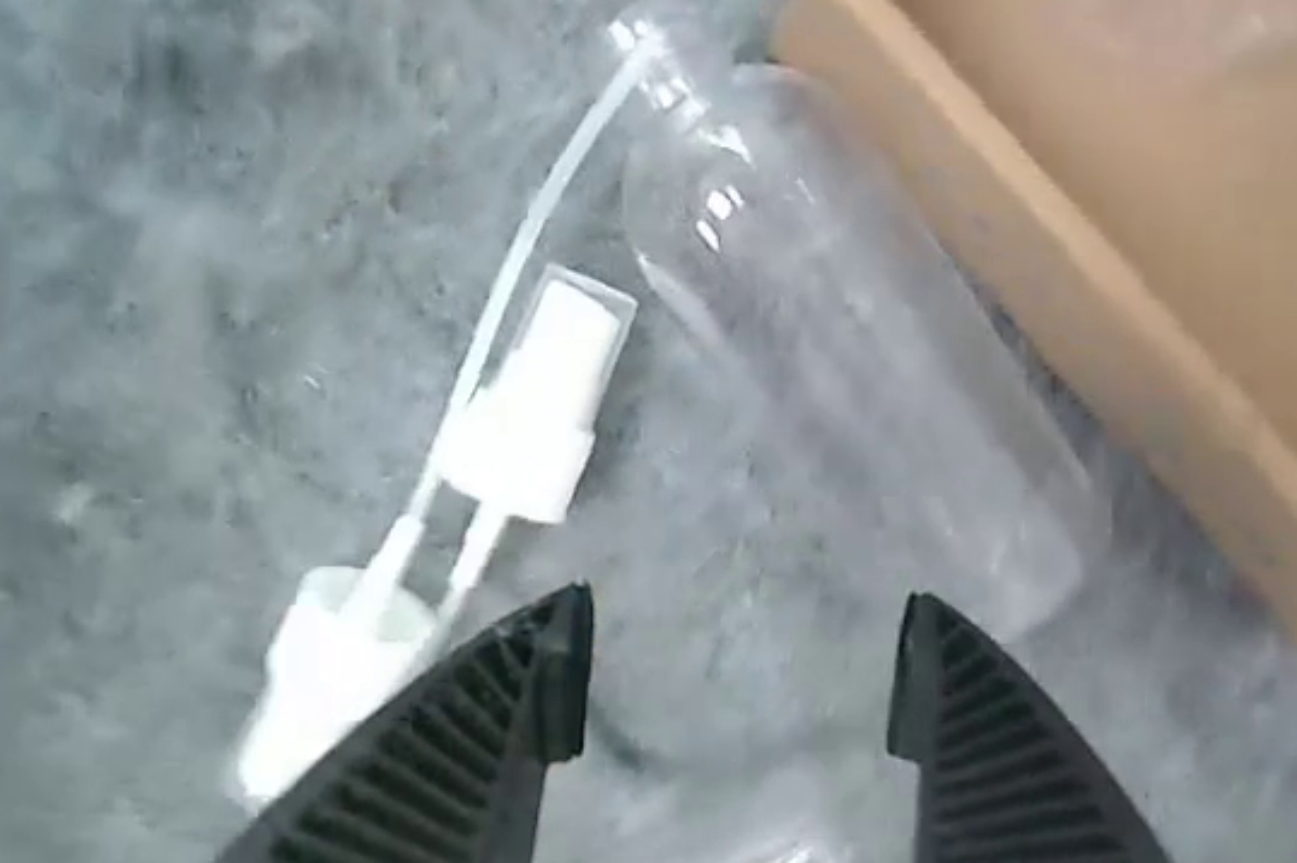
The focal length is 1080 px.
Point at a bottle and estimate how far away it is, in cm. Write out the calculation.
Position in the image: (775, 235)
Edge pixels: (630, 12), (1031, 626)
Size in the image = √((1031 − 630)² + (626 − 12)²) = 733 px
Physical size ≈ 14.3 cm
Depth = focal length × physical size / size in the image = 1080 × 14.3 / 733 = 21.1 cm
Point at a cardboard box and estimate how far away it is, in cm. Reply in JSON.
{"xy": [1182, 155], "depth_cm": 21.5}
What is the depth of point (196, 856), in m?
0.209
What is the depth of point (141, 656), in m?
0.205
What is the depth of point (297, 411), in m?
0.204
